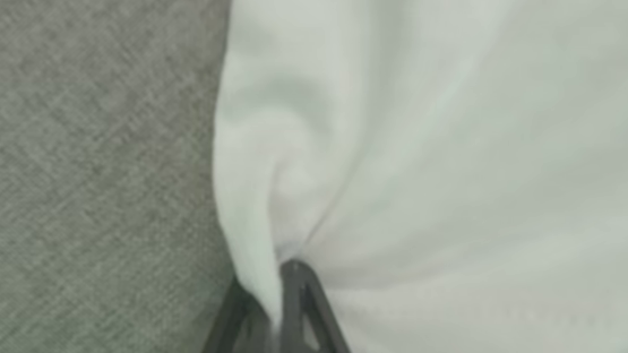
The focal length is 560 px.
From where this photo was taken, how far away is pixel (x=9, y=203)? 8.4 centimetres.
depth from camera for pixel (x=25, y=106) 8.3 centimetres.
quick q: pixel (x=17, y=97) under 5.4 centimetres from the cam? No.
What's the depth of pixel (x=447, y=165) in this frame? 9.6 centimetres.
How far away from the viewer does pixel (x=178, y=350) sit? 8.9 centimetres.
